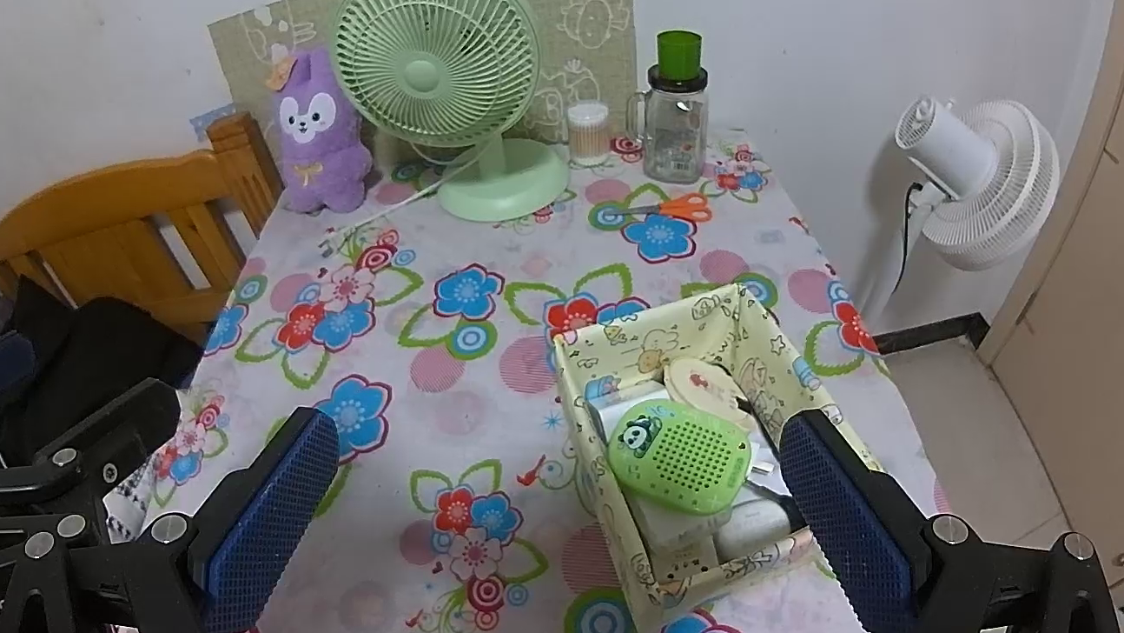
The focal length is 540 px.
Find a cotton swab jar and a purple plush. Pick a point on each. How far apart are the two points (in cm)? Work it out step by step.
Cotton swab jar: pixel (589, 132), depth ≈ 69.4 cm
Purple plush: pixel (320, 136), depth ≈ 64.4 cm
Difference in the image plane ≈ 35.5 cm
Depth difference = 69.4 - 64.4 = 5.0 cm
Straight-line distance = √(difference in the image plane² + depth difference²) = √(35.5² + 5.0²) = 35.9 cm
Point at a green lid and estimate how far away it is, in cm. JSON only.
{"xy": [679, 55], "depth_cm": 57.2}
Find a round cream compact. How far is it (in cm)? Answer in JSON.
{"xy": [706, 386], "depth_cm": 39.4}
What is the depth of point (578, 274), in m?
0.570
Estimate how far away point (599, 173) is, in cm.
70.9
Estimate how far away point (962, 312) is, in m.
1.201
